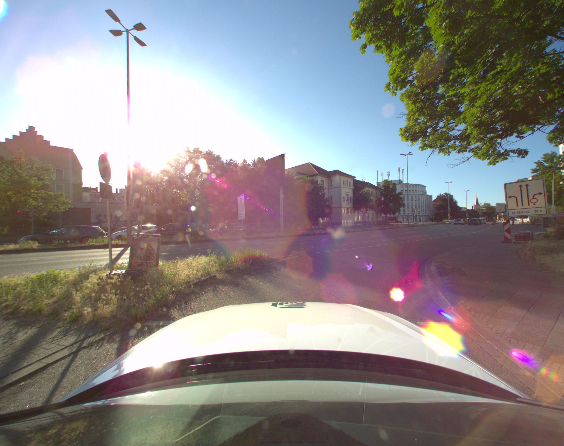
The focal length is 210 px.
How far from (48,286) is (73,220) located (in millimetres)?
42395

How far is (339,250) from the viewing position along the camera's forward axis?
10.9 metres

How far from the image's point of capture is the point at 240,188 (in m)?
35.1

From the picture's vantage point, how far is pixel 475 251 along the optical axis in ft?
30.5

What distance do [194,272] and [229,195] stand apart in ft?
110

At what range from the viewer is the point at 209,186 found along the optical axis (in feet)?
142

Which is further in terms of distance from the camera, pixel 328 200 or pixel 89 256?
pixel 328 200

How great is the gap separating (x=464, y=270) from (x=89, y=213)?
4434 centimetres

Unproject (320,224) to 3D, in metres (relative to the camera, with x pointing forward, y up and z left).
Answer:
(51.66, -0.74, -8.40)

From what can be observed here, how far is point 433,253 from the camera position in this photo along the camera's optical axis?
9.92 meters

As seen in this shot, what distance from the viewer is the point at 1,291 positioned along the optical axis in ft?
14.2

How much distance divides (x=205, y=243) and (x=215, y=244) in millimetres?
1320

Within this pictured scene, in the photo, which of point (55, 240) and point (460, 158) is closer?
point (460, 158)

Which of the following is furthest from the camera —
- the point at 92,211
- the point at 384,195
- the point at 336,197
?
the point at 384,195

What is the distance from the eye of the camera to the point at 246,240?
15927mm

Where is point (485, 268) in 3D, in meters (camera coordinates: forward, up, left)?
(6.06, -1.32, -5.74)

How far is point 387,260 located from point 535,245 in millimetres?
6790

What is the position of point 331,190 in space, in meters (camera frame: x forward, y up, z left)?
(53.62, 7.79, -11.60)

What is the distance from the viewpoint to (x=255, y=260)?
7.57 m

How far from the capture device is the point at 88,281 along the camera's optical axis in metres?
4.52

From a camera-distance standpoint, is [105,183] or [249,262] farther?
[249,262]

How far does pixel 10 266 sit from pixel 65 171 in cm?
6063

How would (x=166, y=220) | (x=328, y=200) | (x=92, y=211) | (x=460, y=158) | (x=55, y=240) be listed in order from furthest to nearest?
(x=328, y=200) → (x=92, y=211) → (x=166, y=220) → (x=55, y=240) → (x=460, y=158)
